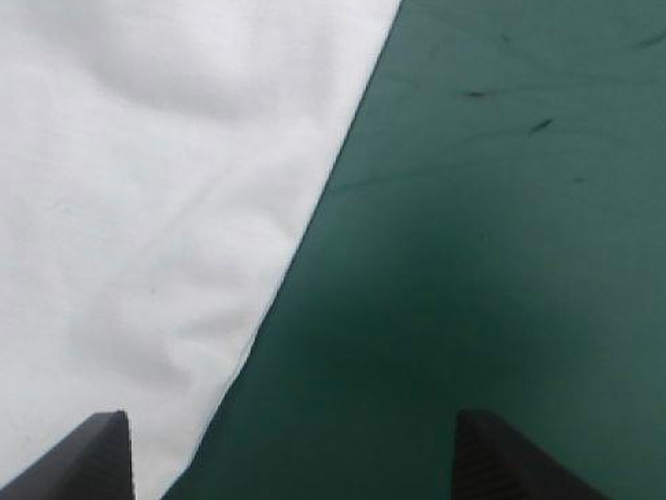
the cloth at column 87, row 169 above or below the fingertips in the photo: Above.
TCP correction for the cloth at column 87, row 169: Left 0.060 m, up 0.032 m.
